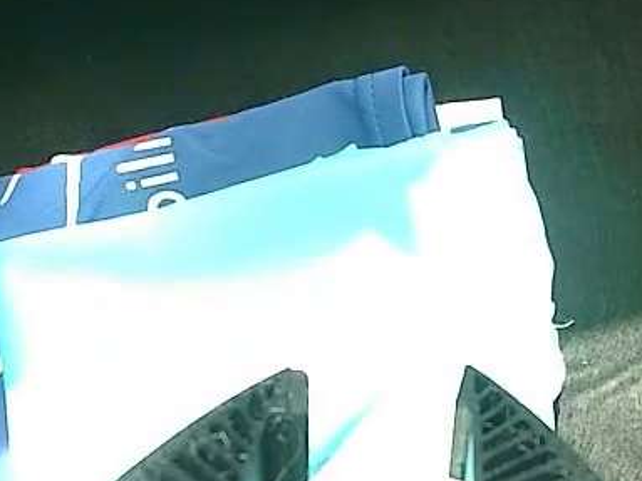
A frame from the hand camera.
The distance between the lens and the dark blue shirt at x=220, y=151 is 25.3 cm.
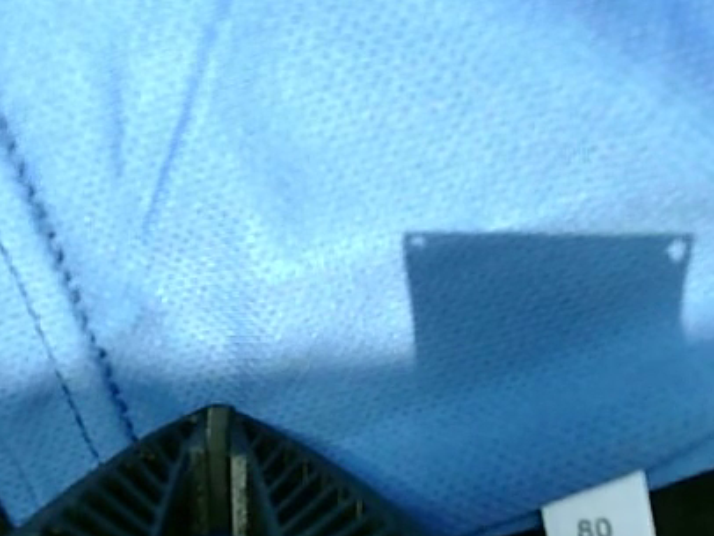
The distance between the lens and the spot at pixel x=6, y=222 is 11.9 cm.
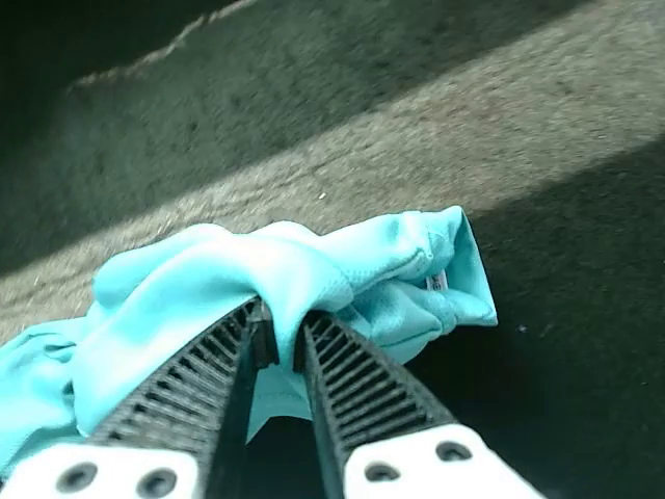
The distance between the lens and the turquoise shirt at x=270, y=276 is 12.9 cm.
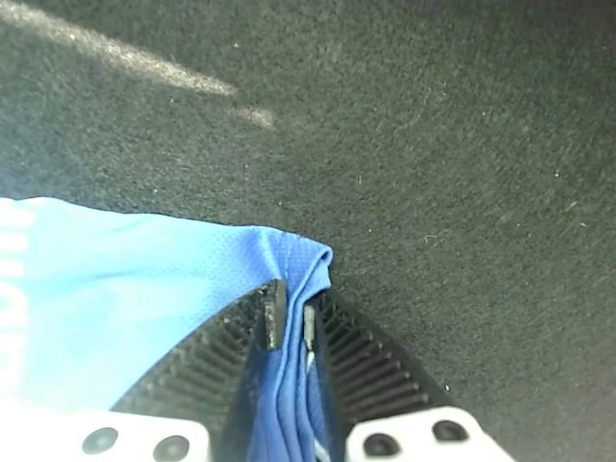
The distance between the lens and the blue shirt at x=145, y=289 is 12.7 cm.
